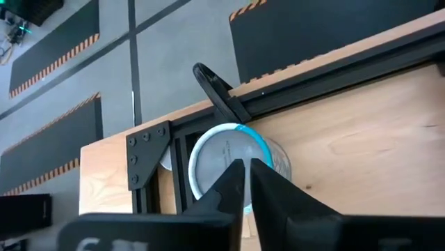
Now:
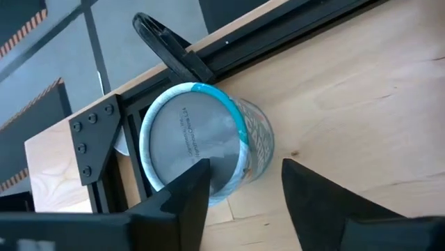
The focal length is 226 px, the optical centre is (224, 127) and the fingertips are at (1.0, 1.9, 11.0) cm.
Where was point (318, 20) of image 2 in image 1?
[335, 86]
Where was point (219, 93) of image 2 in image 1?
[255, 135]
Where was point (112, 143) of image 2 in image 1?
[159, 159]
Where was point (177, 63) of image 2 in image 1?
[223, 104]
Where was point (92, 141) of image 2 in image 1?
[142, 155]
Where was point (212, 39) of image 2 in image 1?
[250, 88]
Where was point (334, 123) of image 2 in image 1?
[343, 166]
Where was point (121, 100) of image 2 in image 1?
[171, 126]
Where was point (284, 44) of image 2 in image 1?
[307, 100]
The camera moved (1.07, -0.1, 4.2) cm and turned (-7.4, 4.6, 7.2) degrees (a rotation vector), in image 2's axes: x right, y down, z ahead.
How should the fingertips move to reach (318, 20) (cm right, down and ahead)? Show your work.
In image 1: (335, 86)
Lens distortion: small
With the camera's turn undone = (335, 86) rotated by (7.4, -4.6, -7.2) degrees = (309, 44)
Parallax in y = 44 - 20 = 24 px
Pixels from centre = 44 - 127 = -83 px
Depth = (focal length × move down - pixels from centre × move ahead) / parallax = (226 × (-0.1) - (-83) × 4.2) / 24 = (-22.6 - (-348.6)) / 24 = 326 / 24 = 13.6 cm
Right of the camera = (x - centre x) × depth / focal length = (318 - 224) × 13.6 / 226 = 5.7 cm
Down from the camera = (y - centre y) × depth / focal length = (20 - 127) × 13.6 / 226 = -6.4 cm
Offset = (right, down, depth) - fingertips = (5.7, -6.4, 13.6) - (1.0, 1.9, 11.0) = (4.7, -8.3, 2.6) cm
Between the fingers? no
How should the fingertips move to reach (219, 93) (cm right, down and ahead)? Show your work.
In image 1: (255, 135)
Lens distortion: small
With the camera's turn undone = (255, 135) rotated by (7.4, -4.6, -7.2) degrees = (236, 103)
Parallax in x = 236 - 219 = 17 px
Pixels from centre = 236 - 224 = 12 px
Depth = (focal length × move right - pixels from centre × move ahead) / parallax = (226 × 1.07 - 12 × 4.2) / 17 = (241.82 - 50.4) / 17 = 191.42 / 17 = 11.3 cm
Right of the camera = (x - centre x) × depth / focal length = (219 - 224) × 11.3 / 226 = -0.2 cm
Down from the camera = (y - centre y) × depth / focal length = (93 - 127) × 11.3 / 226 = -1.7 cm
Offset = (right, down, depth) - fingertips = (-0.2, -1.7, 11.3) - (1.0, 1.9, 11.0) = (-1.2, -3.6, 0.3) cm
Between the fingers? no
